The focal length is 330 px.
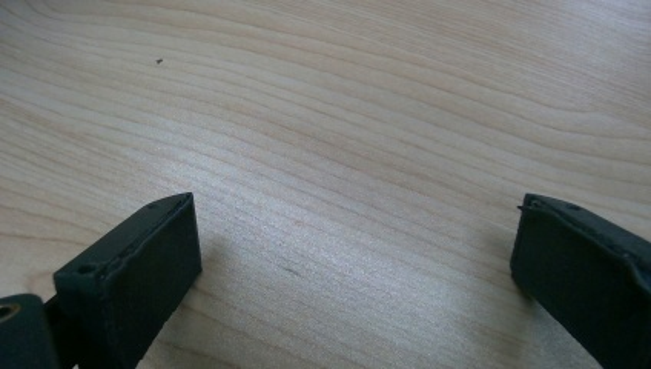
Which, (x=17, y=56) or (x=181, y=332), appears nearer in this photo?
(x=181, y=332)

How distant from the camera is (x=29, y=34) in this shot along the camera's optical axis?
0.467ft

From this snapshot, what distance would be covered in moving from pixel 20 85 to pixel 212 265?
0.111 m

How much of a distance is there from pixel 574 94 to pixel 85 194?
0.178 meters

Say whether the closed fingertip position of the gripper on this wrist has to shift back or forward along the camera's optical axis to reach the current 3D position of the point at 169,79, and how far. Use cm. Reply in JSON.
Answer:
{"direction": "forward", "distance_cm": 1.8}

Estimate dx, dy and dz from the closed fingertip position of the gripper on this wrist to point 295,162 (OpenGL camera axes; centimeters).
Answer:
(-1.9, 1.4, -0.1)

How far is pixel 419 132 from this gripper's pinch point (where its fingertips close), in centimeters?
3.5

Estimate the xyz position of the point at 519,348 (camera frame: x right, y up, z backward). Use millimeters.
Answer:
(51, -43, -87)

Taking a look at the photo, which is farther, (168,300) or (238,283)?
(238,283)

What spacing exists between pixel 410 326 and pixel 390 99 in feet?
0.257

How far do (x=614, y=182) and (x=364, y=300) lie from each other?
0.092 meters

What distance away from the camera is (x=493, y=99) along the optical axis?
0.409 feet

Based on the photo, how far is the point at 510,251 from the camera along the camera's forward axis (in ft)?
0.325

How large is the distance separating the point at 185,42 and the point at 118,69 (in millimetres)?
28

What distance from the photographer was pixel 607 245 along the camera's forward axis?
2.42 inches

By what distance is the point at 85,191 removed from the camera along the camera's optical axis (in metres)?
0.109

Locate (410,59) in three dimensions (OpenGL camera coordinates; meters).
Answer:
(0.035, 0.050, -0.134)

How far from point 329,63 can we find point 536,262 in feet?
0.325

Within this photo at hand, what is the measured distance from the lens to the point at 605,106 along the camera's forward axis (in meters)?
0.123

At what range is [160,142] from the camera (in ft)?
0.384

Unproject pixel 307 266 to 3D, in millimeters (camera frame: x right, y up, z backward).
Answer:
(-5, -24, -97)

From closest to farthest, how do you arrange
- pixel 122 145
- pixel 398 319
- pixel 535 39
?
pixel 398 319
pixel 122 145
pixel 535 39

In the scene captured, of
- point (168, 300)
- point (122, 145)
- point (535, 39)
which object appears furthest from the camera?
point (535, 39)

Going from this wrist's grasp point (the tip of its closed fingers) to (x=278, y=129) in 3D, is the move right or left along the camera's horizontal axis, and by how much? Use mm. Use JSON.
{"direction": "left", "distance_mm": 25}

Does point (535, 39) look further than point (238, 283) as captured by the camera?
Yes

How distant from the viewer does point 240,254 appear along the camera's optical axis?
0.099 meters

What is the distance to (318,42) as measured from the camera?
139 mm
